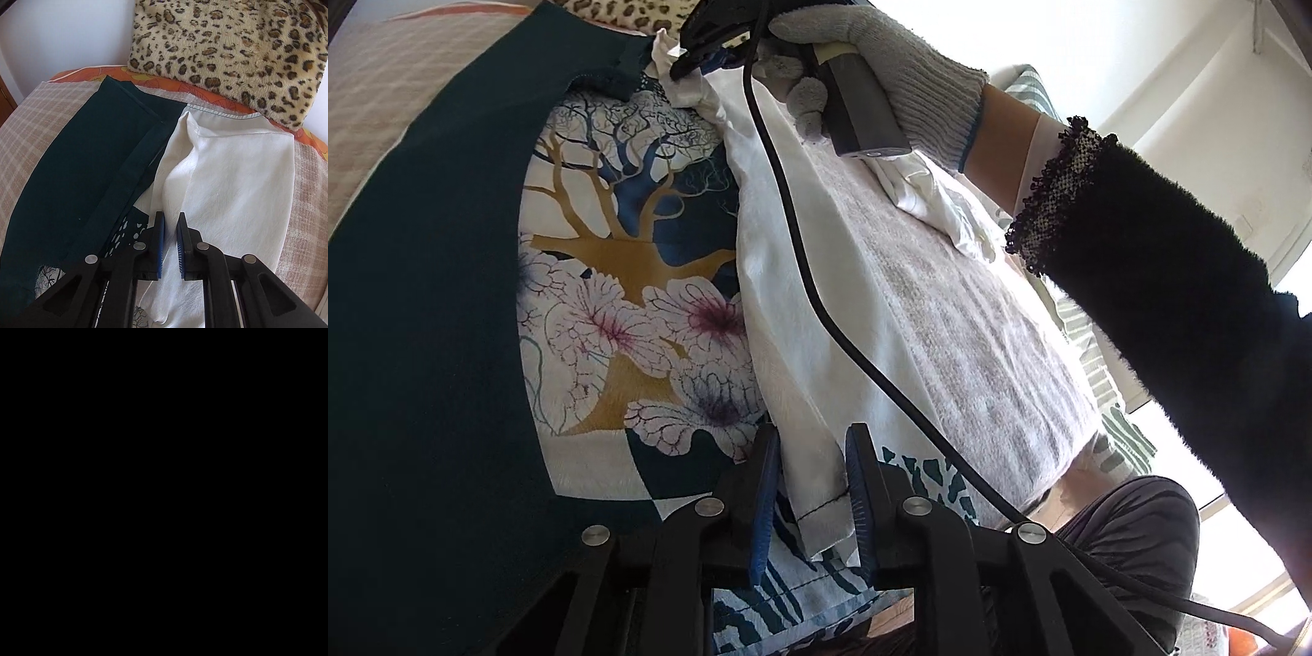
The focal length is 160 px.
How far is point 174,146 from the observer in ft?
0.49

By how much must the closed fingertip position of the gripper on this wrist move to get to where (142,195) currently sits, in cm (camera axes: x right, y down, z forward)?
(-2.4, -1.7, 1.7)

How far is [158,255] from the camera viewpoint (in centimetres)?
6.8

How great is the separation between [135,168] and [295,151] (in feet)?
0.73

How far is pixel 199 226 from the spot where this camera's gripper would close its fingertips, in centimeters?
2.7

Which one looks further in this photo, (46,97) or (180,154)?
(46,97)

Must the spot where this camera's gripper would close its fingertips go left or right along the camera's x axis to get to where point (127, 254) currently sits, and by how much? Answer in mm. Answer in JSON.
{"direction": "left", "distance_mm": 22}

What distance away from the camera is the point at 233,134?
17.2 cm

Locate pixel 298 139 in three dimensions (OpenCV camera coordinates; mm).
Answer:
(224, -47, 189)

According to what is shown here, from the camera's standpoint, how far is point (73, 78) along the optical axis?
31.5 centimetres

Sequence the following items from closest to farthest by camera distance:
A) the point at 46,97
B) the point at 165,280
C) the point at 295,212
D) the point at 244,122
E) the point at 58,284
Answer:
the point at 58,284, the point at 165,280, the point at 295,212, the point at 244,122, the point at 46,97

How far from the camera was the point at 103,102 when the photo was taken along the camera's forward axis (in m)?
0.21

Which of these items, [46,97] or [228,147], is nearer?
[228,147]

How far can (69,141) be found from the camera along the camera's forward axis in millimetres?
176

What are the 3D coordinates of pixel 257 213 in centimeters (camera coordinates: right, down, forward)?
(8.9, 4.6, 12.4)

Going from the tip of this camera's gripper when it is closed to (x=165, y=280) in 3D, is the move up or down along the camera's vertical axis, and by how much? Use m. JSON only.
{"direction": "down", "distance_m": 0.042}

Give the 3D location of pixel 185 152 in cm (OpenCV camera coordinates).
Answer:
(2.0, -1.1, 14.6)

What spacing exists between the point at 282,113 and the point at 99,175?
278 millimetres

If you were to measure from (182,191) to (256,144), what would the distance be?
0.361ft

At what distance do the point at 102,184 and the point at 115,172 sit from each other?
0.02 meters

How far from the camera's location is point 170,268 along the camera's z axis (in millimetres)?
101

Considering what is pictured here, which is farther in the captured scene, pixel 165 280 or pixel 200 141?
pixel 200 141

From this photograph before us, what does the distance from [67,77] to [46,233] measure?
41.9cm

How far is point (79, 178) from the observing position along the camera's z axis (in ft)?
0.48

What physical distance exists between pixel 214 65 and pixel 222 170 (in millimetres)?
186

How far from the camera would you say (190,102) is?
0.710ft

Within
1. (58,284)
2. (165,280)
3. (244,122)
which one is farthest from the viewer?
(244,122)
